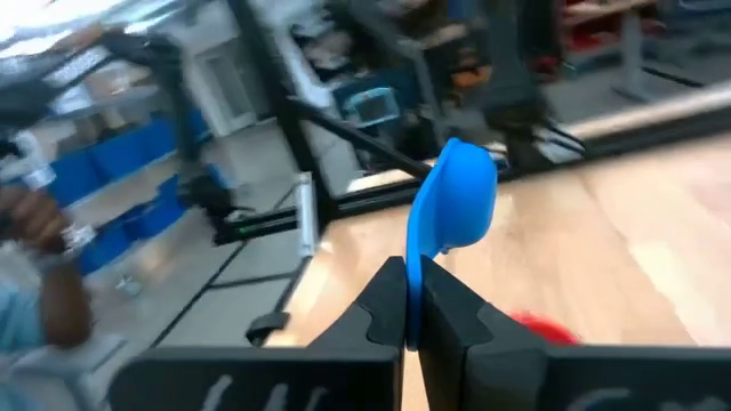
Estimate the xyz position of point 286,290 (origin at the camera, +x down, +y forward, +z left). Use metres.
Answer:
(0.119, 0.543, 0.116)

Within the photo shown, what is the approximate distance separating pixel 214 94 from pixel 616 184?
203.55 inches

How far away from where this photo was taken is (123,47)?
59.8cm

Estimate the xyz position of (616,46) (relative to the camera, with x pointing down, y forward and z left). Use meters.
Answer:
(-1.361, 3.058, -2.086)

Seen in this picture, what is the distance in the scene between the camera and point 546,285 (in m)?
0.376

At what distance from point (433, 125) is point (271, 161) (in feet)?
9.072

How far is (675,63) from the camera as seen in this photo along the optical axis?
3.015m

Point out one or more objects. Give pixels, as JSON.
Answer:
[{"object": "blue measuring cup", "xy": [456, 208]}]

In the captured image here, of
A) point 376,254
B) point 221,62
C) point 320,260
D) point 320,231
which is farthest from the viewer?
point 221,62

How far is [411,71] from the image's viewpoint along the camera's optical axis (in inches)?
102.63

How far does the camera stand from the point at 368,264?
527mm

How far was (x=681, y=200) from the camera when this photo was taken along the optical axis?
41.7 centimetres

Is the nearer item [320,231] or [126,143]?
[320,231]

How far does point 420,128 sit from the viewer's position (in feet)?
9.166

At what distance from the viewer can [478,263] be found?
17.55 inches

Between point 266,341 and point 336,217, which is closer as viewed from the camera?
point 266,341

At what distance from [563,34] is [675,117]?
3.158 metres

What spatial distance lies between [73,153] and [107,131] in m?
0.506
